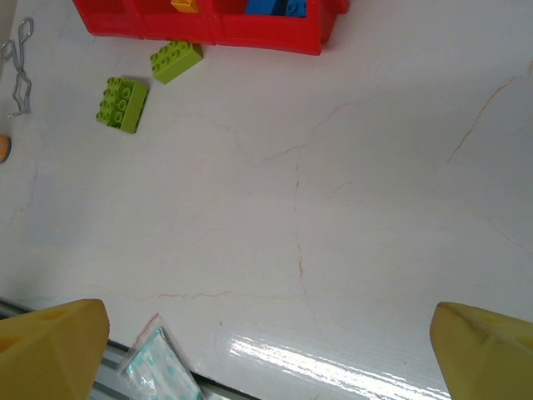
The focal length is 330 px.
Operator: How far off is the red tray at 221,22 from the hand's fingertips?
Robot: roughly 29.7 cm
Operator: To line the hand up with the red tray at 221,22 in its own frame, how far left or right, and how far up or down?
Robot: left: 4.6 cm, up: 8.4 cm
